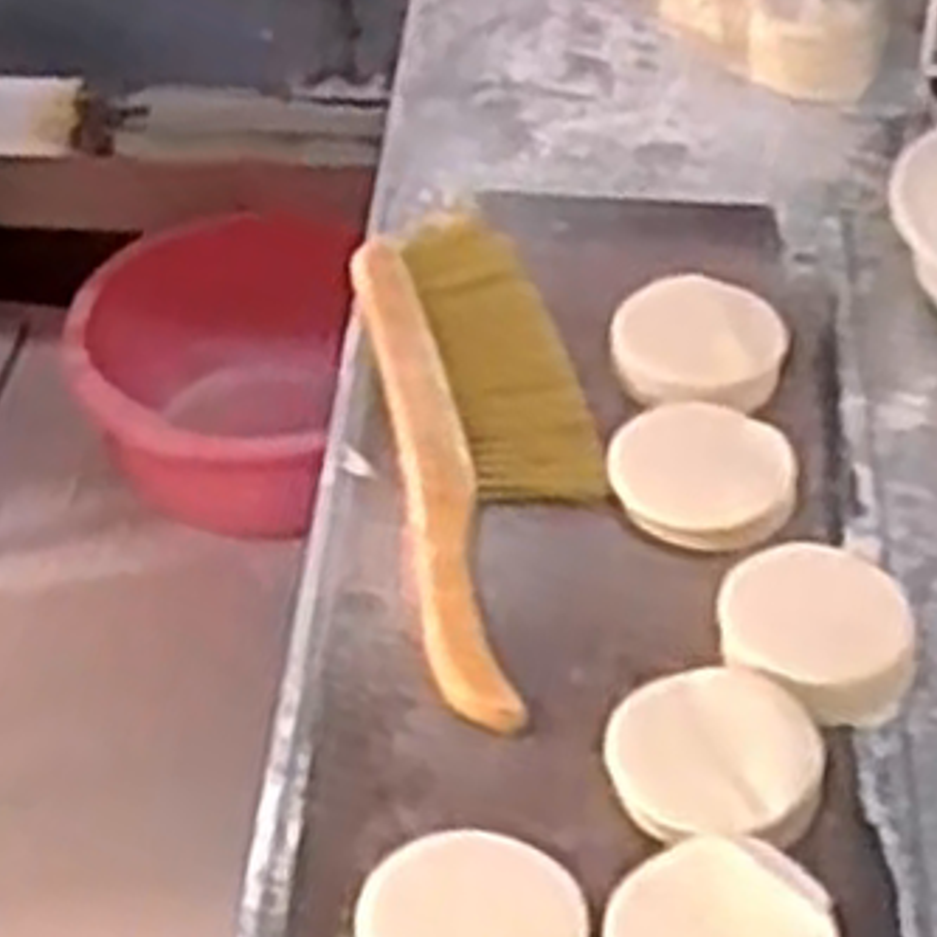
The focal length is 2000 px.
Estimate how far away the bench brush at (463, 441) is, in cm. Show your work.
Opposite edges: (427, 216), (526, 724)
Physical size across the line of sight ≈ 26.2 cm
Apparent size = √((526 - 427)² + (724 - 216)²) = 518 px
Distance from the camera = focal length × physical size / apparent size = 2000 × 26.2 / 518 = 101.2 cm
